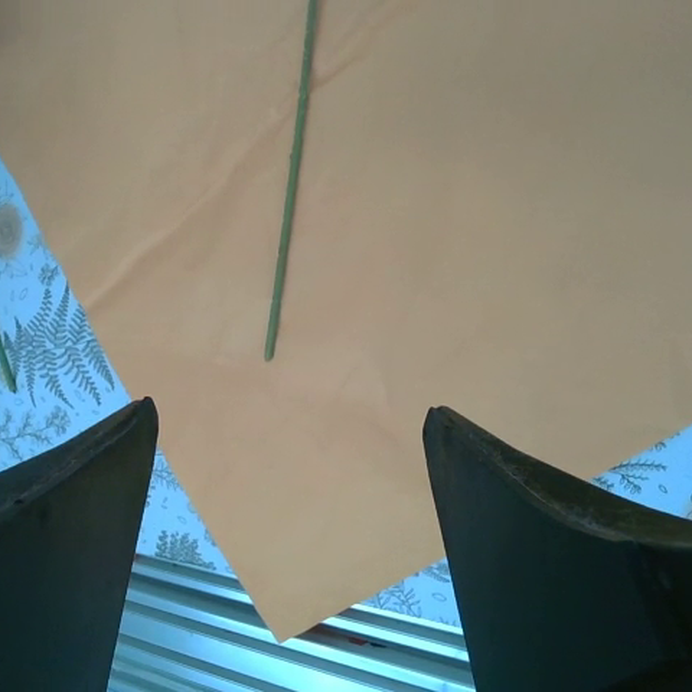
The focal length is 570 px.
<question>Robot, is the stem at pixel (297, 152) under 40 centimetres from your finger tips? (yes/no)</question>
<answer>Yes.</answer>
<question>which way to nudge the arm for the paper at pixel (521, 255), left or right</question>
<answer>Right.</answer>
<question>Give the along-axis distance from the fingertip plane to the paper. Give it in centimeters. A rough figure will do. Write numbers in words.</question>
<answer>Fifteen centimetres.</answer>
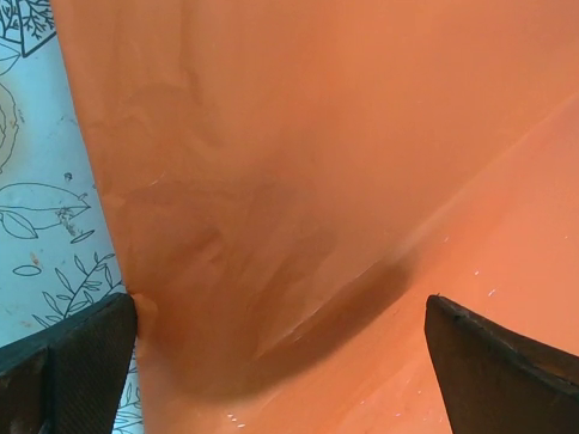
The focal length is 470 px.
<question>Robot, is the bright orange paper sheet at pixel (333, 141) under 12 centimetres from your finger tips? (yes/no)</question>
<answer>Yes.</answer>
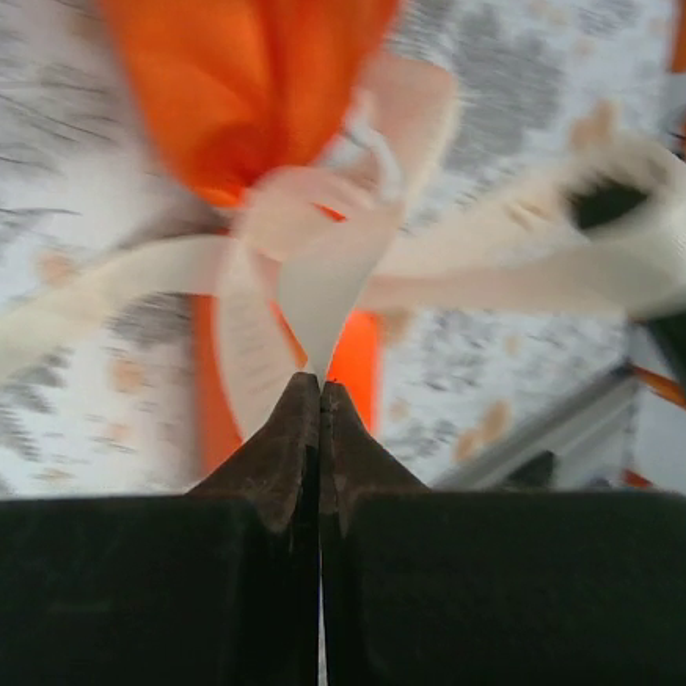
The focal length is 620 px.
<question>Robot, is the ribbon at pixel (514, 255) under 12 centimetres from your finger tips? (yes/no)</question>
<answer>Yes.</answer>
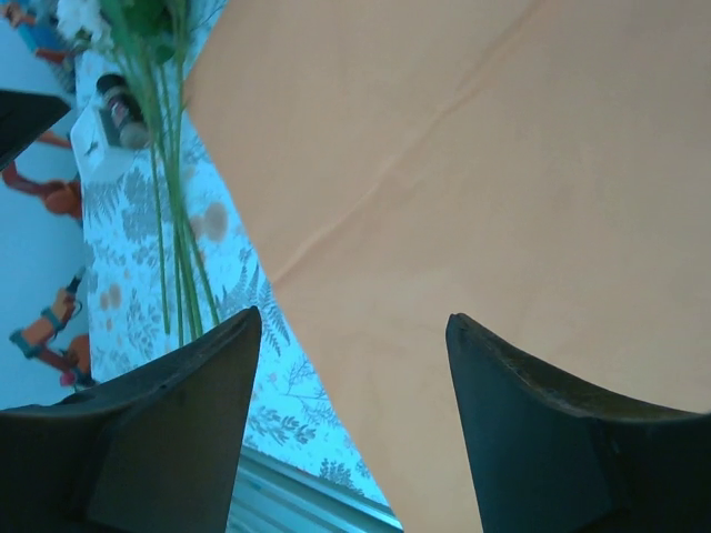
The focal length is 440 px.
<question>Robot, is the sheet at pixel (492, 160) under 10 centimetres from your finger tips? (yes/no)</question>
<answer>No.</answer>
